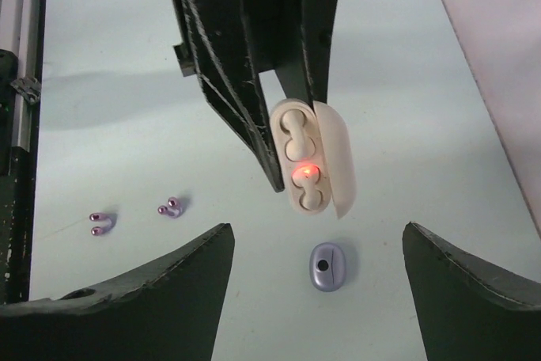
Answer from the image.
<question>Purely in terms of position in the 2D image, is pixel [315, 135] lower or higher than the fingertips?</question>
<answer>higher</answer>
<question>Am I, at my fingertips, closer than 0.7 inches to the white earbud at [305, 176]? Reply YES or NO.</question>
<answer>NO</answer>
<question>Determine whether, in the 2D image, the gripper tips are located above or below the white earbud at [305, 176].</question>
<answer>below</answer>
